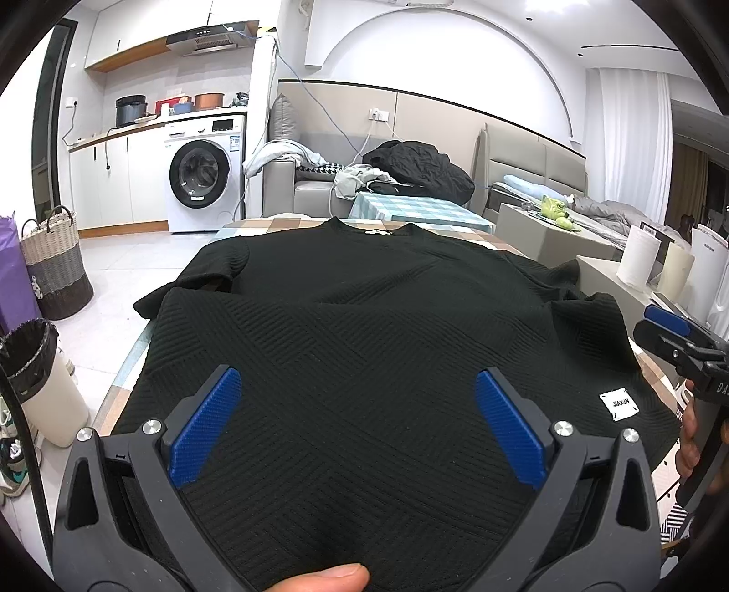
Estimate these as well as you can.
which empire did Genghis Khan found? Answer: the Mongol Empire
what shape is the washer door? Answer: round
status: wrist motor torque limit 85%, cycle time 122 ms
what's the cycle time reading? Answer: 122 ms
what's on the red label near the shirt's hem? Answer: the label is white, not red; it reads something like JIAXIN
How far is point <438, 104> from where the picture was taken? Answer: 99.1 inches.
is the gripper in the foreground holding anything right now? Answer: No, its jaws are open and empty above the black shirt.
Of point <243, 147> and the black textured short-sleeve shirt at <365, 328>, which has the smaller depth? Answer: The black textured short-sleeve shirt at <365, 328>.
